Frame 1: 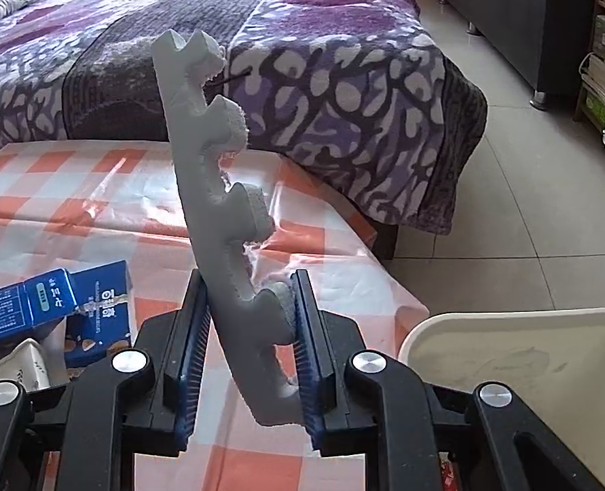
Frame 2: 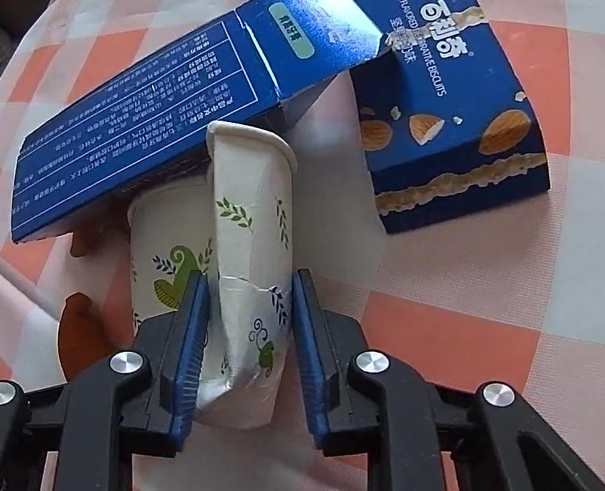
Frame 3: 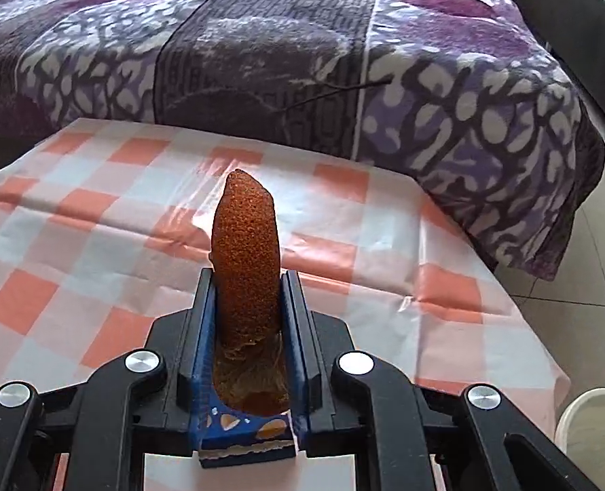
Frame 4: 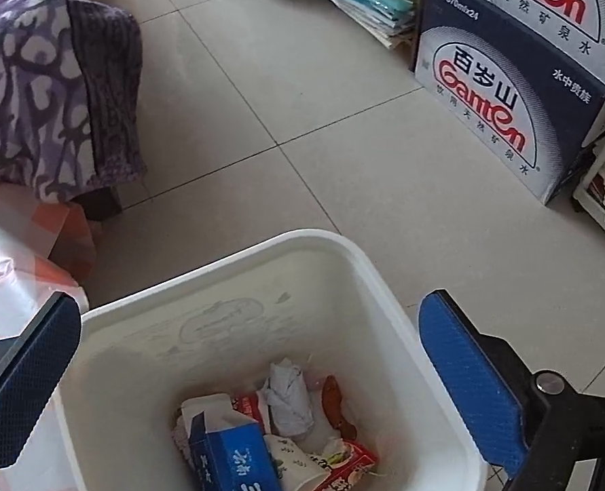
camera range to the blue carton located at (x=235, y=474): 14 inches
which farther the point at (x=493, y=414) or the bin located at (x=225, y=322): the bin located at (x=225, y=322)
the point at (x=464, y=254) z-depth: 23 inches
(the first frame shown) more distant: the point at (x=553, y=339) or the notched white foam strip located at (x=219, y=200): the point at (x=553, y=339)
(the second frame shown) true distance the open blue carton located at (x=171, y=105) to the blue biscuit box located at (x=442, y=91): 3 inches
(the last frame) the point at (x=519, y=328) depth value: 20 inches
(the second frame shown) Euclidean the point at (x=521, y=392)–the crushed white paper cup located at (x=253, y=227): 4 inches
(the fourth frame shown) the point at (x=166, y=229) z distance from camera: 24 inches
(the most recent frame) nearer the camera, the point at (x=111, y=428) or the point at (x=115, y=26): the point at (x=111, y=428)
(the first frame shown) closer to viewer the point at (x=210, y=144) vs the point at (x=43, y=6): the point at (x=210, y=144)
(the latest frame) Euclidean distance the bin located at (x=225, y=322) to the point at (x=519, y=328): 16 inches
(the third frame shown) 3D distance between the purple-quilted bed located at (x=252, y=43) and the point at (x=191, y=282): 12 inches
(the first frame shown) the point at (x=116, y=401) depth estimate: 3 inches
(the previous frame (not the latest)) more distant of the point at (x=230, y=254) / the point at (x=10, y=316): the point at (x=10, y=316)
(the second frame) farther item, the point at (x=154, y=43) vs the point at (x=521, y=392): the point at (x=154, y=43)
